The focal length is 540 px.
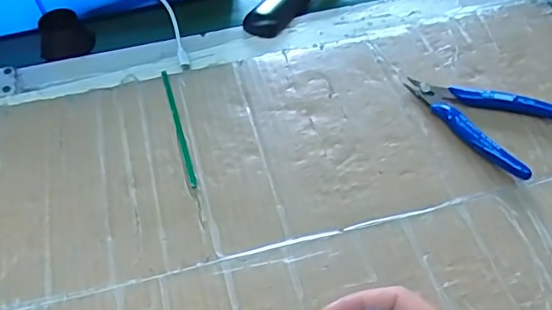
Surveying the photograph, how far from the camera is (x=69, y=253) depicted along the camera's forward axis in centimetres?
38.3

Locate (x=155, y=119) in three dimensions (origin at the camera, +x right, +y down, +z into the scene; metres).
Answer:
(-0.103, -0.030, 0.455)

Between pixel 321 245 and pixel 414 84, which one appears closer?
pixel 321 245

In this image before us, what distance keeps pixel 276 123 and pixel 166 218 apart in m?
0.122

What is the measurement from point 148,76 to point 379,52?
214 millimetres

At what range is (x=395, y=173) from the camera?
41.7 centimetres

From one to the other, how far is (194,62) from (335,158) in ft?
0.553

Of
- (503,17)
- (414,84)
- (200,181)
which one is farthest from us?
(503,17)

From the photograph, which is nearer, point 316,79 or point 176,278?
point 176,278

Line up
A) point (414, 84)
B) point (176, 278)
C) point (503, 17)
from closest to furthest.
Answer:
point (176, 278)
point (414, 84)
point (503, 17)

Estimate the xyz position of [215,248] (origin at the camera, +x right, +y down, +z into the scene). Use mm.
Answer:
(-43, 67, 385)

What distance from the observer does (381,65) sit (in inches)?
19.21

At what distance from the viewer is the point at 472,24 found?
51.7cm

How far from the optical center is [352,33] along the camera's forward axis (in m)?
0.522

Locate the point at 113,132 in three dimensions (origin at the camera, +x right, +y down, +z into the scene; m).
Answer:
(-0.137, -0.019, 0.448)

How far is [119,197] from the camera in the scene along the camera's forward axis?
41.1cm

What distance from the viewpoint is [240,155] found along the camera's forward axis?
431mm

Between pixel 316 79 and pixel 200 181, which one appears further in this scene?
pixel 316 79

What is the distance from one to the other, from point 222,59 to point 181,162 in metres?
0.124

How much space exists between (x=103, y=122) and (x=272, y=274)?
20.0 cm

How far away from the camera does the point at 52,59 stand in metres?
0.525

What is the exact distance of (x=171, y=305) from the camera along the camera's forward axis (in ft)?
1.179

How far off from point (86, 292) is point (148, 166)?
0.108 metres
